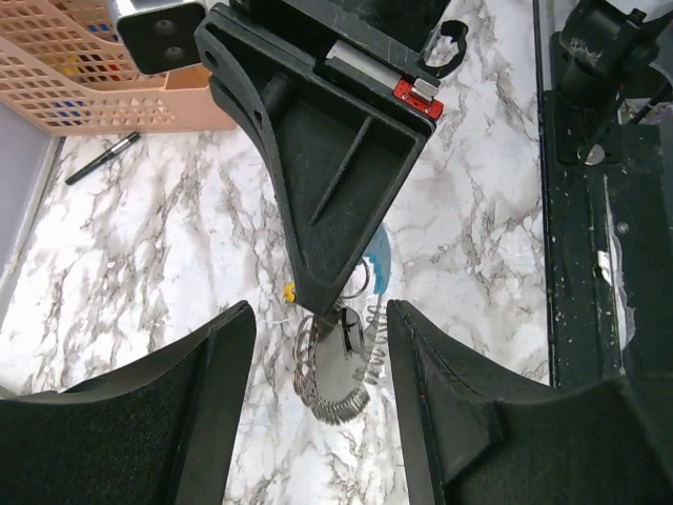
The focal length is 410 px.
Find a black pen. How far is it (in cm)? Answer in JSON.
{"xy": [103, 158], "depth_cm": 61.5}
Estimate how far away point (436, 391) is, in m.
0.076
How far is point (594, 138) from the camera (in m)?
0.485
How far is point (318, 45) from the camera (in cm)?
16.4
